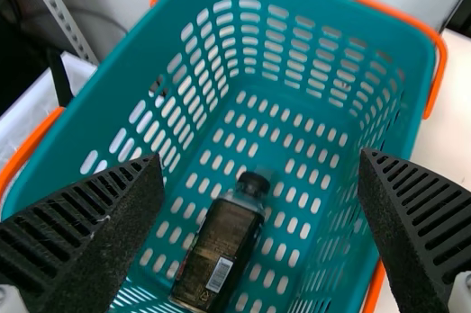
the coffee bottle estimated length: 0.16 m
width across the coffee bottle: 0.06 m
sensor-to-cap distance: 0.41 m
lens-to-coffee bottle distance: 0.36 m
